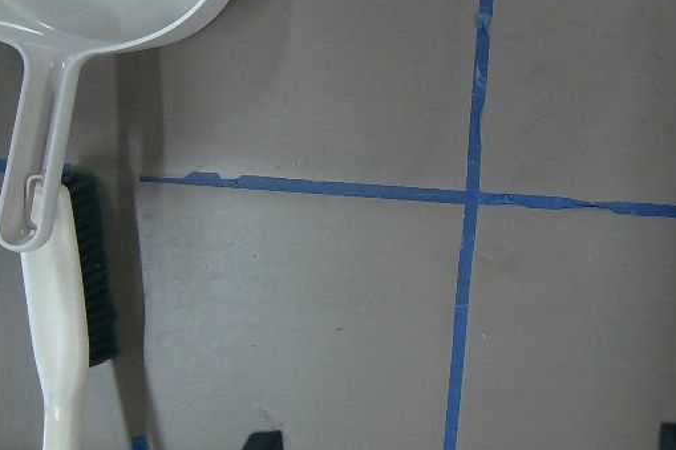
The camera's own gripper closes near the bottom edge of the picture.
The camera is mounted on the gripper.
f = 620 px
Operator: In the hand cam, gripper up or down to aim squarely at the handle at pixel [51, 72]?
Robot: up
Operator: The handle at pixel [51, 72] left of the gripper?
Robot: Yes
